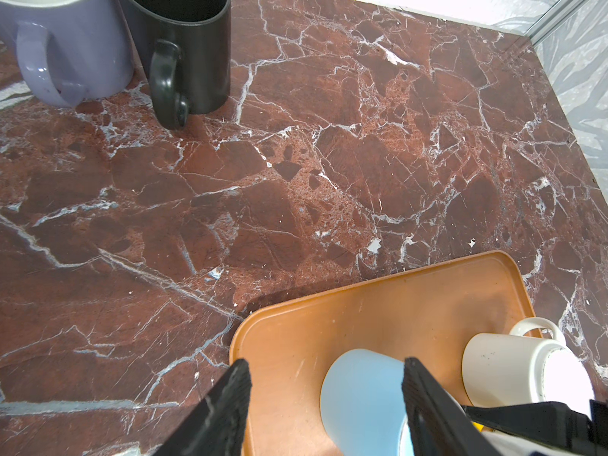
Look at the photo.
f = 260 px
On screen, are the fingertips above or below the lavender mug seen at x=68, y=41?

below

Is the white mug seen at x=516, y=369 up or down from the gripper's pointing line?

down

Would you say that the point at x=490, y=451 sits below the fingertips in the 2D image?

yes

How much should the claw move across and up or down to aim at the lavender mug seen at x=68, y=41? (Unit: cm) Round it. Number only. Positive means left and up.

(19, 12)

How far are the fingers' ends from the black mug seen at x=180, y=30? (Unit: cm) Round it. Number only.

24

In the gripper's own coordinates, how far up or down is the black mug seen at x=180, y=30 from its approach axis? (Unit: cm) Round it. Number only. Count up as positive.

12

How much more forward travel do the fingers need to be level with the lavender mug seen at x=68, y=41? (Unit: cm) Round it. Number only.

16

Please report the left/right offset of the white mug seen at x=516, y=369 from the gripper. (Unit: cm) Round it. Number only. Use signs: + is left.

-18

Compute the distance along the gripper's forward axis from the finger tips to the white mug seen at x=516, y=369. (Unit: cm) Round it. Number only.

10

